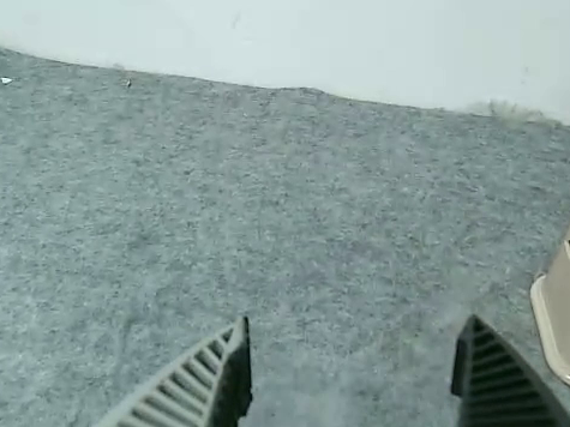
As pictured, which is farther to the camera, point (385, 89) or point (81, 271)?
point (385, 89)

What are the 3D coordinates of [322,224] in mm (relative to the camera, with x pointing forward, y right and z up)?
(304, 21, -6)

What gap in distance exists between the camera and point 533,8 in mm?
399

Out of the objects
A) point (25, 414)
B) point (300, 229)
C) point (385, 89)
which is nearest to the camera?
point (25, 414)

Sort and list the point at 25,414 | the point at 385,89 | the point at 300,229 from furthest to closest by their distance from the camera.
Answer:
the point at 385,89 > the point at 300,229 > the point at 25,414

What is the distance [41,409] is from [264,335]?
0.323 ft

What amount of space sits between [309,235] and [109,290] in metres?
0.11

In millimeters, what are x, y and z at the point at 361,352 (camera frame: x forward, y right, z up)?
(243, 35, -63)

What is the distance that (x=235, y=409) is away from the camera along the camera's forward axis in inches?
4.28

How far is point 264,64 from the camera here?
482 mm

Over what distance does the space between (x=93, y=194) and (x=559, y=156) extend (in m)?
0.31

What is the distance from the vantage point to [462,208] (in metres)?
0.32

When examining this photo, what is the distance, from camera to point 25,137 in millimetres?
379

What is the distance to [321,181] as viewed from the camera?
13.16 inches

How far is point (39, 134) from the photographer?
0.38 m

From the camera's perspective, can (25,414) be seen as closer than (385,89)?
Yes

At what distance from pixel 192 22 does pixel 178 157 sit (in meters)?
0.18

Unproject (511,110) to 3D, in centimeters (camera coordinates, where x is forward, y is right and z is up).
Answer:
(43.8, 18.4, 8.3)

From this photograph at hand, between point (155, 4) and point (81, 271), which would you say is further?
point (155, 4)

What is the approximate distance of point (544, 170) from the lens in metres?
0.35

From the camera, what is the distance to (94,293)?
27.2 cm

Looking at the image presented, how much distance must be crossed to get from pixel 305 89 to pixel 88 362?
26.3cm
